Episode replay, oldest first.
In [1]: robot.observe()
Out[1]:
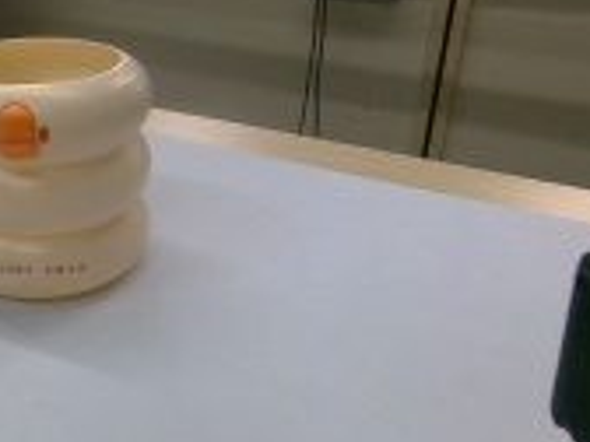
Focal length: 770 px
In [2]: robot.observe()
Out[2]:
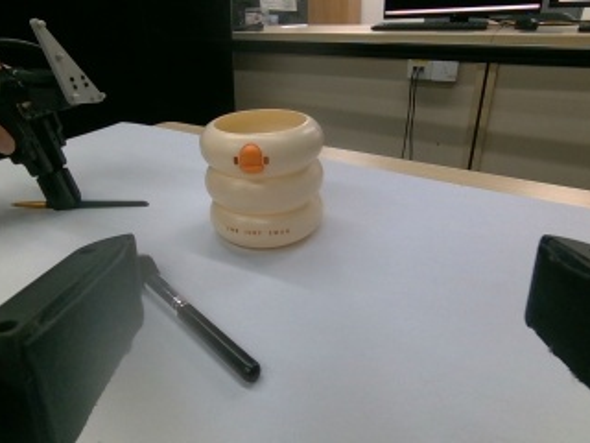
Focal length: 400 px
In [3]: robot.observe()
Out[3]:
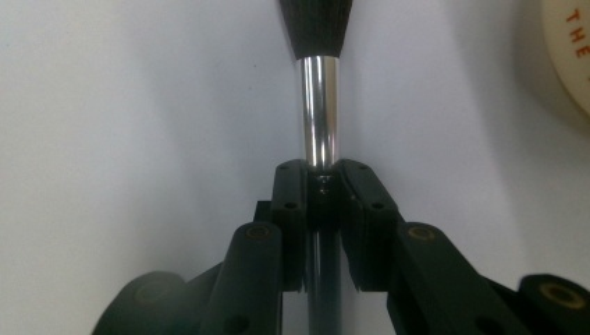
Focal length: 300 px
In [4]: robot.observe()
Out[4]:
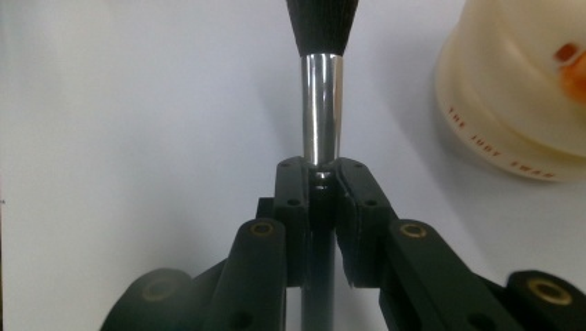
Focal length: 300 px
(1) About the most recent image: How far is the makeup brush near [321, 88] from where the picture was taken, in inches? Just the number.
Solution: 3.1
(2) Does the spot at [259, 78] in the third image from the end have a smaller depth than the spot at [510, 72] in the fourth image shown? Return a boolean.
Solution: false
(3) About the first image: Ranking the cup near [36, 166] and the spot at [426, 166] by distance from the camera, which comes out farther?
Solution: spot at [426, 166]
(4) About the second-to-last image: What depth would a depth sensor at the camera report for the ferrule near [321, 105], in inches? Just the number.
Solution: 3.3
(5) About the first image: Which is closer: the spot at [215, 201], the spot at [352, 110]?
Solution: spot at [215, 201]
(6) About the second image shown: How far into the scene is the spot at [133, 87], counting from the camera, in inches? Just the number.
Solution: 43.4
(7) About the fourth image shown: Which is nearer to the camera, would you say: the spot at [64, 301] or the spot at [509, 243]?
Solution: spot at [509, 243]
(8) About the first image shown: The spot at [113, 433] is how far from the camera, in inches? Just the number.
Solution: 10.3
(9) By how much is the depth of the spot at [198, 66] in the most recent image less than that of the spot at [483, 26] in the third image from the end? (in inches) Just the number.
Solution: 50.3
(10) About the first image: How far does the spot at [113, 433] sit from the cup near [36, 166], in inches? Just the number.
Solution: 4.3
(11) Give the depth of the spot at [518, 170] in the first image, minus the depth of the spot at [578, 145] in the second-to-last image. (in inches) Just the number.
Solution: 59.6
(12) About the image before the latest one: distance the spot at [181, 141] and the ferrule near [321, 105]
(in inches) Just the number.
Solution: 2.3
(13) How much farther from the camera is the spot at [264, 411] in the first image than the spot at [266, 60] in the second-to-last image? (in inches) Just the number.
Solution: 6.9
